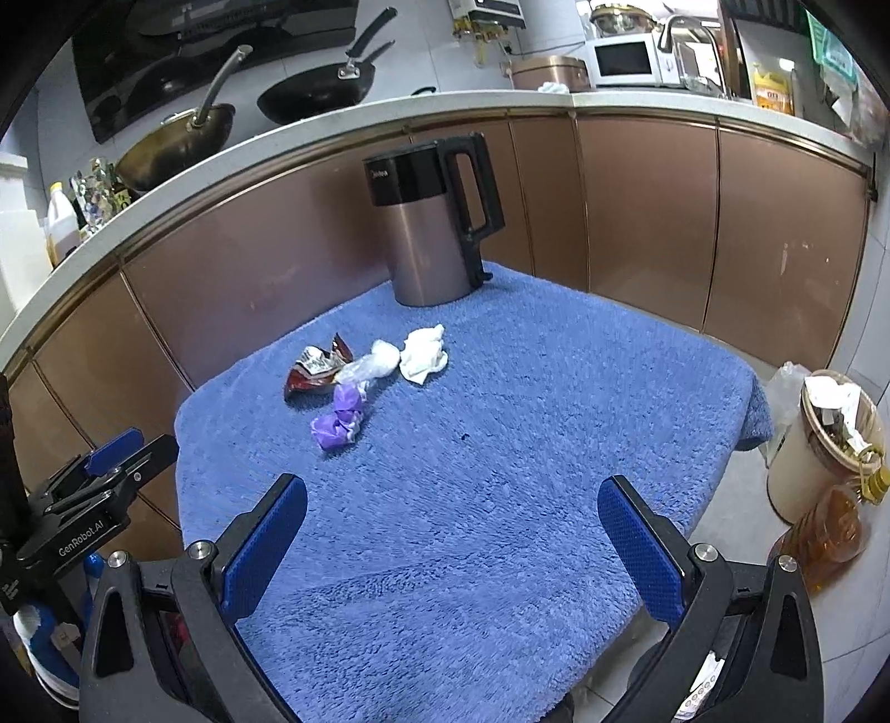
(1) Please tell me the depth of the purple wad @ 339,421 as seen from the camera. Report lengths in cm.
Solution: ~32.0 cm.
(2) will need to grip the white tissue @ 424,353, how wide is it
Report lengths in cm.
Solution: ~5.3 cm.
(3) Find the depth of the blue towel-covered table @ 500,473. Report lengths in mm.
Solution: ~268 mm.
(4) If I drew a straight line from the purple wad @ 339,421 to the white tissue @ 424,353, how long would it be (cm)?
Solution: ~12.4 cm.
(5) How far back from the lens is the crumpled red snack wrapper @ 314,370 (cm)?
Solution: ~41.9 cm.
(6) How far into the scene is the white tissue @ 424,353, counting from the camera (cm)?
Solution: ~38.7 cm.
